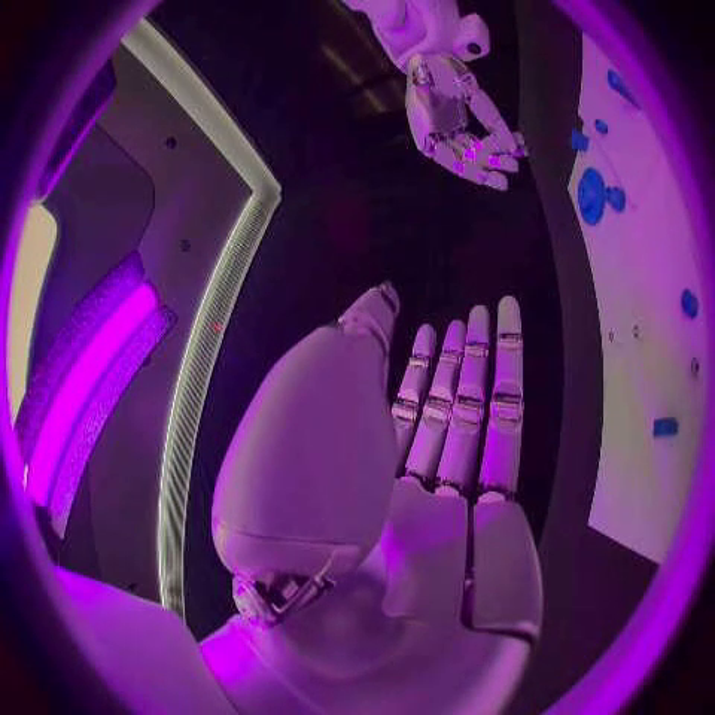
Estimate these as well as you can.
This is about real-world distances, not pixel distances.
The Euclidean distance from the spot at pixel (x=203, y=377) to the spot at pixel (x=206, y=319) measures 12.9 inches.
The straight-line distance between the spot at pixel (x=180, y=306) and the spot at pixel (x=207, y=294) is 8.2 inches.
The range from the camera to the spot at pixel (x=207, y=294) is 46.3 inches.
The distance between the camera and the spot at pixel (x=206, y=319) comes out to 46.0 inches.
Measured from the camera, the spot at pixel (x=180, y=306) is 40.8 inches away.
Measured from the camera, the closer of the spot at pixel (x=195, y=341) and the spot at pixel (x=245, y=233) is the spot at pixel (x=195, y=341).
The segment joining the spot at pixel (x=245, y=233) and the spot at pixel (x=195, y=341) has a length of 30.4 inches.
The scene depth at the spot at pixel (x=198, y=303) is 45.4 inches.
